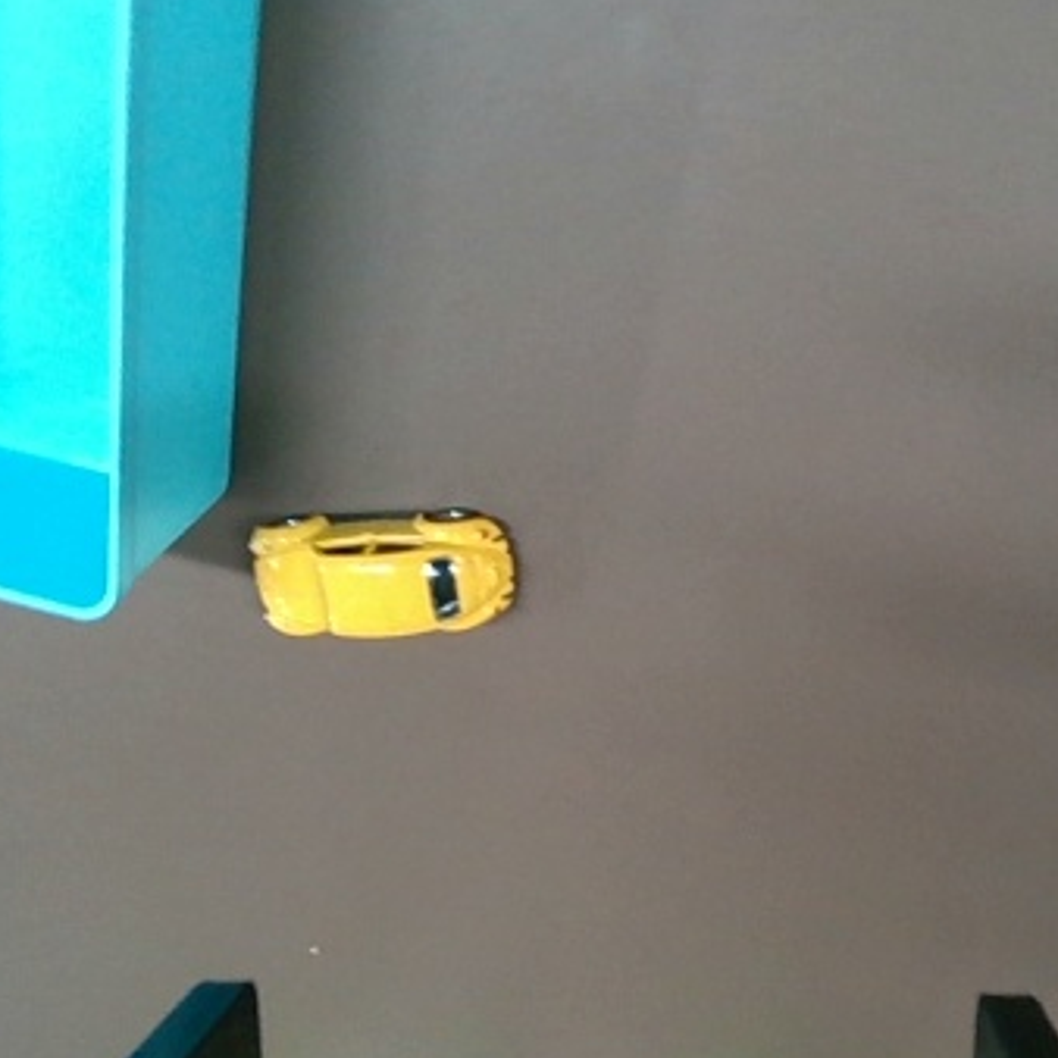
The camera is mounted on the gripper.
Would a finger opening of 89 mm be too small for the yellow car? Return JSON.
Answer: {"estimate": false}
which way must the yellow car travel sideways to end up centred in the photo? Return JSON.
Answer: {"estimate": "right"}
